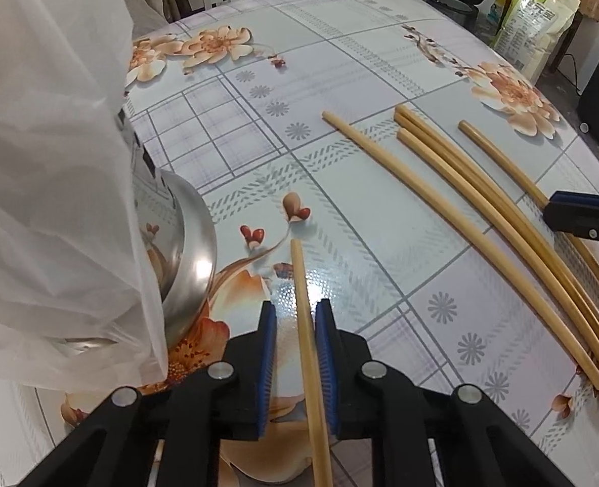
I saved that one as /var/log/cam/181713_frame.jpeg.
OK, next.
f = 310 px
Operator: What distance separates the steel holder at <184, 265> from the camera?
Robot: about 13 cm
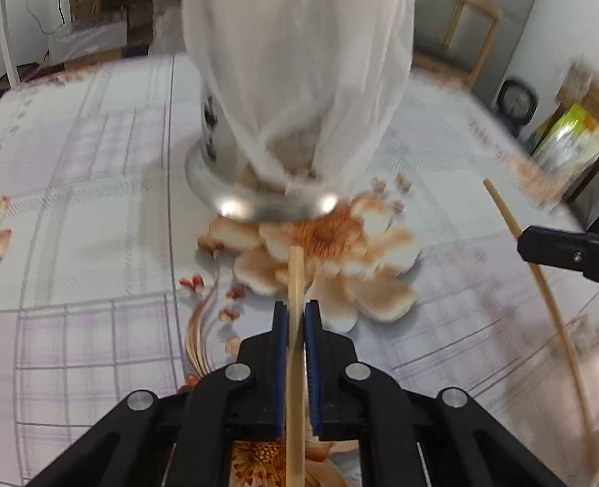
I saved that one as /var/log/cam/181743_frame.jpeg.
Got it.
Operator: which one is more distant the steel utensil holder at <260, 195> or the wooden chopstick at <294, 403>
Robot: the steel utensil holder
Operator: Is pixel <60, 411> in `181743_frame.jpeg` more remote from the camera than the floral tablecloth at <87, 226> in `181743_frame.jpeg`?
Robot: nope
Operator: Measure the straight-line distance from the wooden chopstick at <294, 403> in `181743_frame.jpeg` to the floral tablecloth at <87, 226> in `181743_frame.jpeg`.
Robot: about 16 cm
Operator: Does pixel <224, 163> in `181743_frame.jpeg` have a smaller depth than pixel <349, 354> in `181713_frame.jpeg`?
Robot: nope
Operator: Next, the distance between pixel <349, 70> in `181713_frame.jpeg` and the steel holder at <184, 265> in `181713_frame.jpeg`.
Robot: about 18 cm
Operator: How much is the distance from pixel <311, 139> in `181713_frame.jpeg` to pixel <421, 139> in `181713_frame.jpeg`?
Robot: about 7 cm
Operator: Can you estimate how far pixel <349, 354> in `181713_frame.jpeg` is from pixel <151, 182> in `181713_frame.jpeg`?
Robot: about 9 cm
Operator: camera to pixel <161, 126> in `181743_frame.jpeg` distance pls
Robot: about 23 cm
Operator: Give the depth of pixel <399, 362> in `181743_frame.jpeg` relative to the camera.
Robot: about 15 cm
